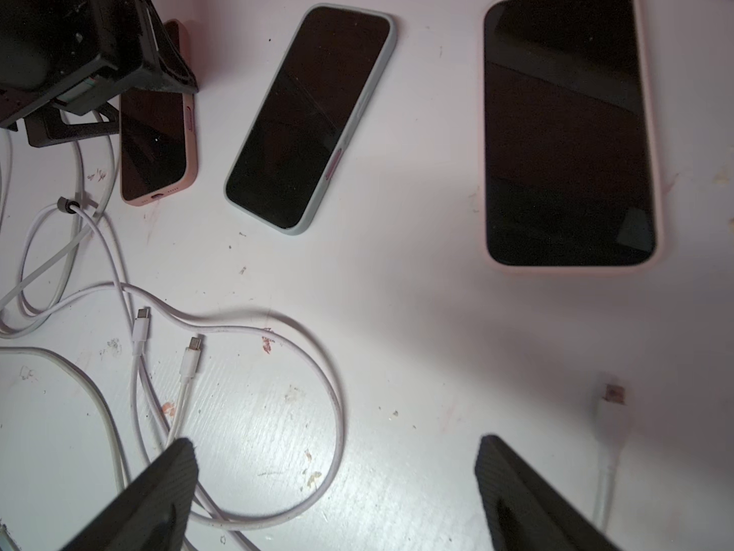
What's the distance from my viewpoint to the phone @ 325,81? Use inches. 9.3 inches
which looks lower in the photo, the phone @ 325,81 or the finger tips The finger tips
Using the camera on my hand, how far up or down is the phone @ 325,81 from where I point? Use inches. Up by 3.5 inches
